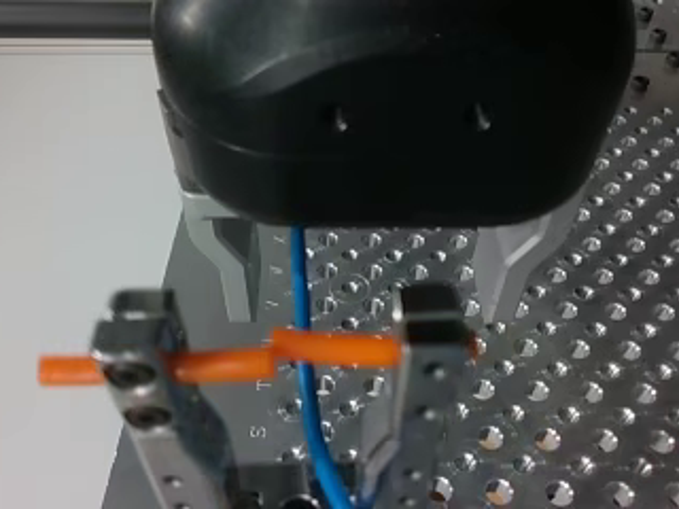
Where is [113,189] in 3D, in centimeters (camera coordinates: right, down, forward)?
(-12.5, -3.6, 35.5)

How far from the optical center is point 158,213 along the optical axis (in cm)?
33.8

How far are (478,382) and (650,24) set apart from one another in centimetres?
33.0

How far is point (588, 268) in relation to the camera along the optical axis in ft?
0.949

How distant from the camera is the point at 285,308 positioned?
27.1cm

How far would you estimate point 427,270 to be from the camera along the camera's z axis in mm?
287

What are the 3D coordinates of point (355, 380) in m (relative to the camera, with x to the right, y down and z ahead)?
(0.006, 0.048, 0.246)

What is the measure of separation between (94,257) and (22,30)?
303 millimetres

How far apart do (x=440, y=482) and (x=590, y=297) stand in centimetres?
11.1

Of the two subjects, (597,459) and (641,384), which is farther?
(641,384)

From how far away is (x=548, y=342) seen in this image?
0.854 ft

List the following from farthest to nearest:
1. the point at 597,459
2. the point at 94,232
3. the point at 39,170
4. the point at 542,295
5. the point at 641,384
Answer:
the point at 39,170, the point at 94,232, the point at 542,295, the point at 641,384, the point at 597,459

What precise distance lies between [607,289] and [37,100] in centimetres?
36.9

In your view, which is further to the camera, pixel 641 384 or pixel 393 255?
pixel 393 255

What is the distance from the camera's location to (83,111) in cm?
41.7

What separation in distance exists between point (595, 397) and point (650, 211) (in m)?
0.118

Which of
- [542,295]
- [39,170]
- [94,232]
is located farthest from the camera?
[39,170]

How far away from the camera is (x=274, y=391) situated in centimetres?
24.2

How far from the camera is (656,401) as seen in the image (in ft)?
0.795

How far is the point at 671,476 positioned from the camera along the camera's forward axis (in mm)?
221

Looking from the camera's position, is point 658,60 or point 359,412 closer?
point 359,412

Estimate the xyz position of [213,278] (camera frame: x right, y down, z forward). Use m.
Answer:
(-0.055, 0.011, 0.281)

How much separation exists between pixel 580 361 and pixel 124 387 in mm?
229
